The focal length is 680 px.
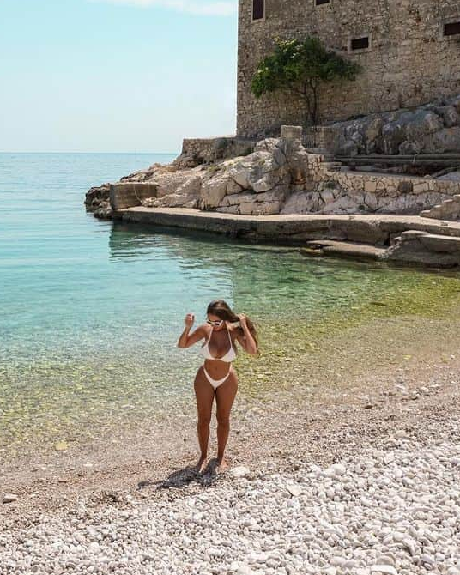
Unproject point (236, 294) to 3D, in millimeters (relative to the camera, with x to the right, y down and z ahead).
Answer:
(111, 145, 14071)

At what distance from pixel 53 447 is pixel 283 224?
1529cm

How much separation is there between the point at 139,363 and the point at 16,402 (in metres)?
2.08

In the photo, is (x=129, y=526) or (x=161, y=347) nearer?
(x=129, y=526)

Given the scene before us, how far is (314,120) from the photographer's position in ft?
97.6

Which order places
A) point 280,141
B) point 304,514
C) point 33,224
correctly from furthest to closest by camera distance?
point 33,224 → point 280,141 → point 304,514

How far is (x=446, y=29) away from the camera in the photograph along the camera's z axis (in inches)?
988

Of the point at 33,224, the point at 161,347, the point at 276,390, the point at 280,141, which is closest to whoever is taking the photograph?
the point at 276,390

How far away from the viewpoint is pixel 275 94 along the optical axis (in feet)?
101

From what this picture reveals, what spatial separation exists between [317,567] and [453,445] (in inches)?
97.0

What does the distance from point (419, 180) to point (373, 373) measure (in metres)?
12.9

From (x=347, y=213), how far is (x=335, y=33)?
10.9m

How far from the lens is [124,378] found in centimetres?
869

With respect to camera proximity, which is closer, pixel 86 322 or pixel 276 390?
pixel 276 390

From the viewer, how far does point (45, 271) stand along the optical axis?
17056 millimetres

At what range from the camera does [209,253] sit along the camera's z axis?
1979 cm

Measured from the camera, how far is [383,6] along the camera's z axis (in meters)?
26.9

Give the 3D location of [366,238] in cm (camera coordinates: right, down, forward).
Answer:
(377, -139, 1923)

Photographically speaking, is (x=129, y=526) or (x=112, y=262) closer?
(x=129, y=526)

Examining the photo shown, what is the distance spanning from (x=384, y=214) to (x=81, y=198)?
30408 millimetres

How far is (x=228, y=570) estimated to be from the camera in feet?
12.7

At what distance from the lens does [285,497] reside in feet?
16.3

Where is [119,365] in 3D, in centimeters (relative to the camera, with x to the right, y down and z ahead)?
(-153, 107, 926)
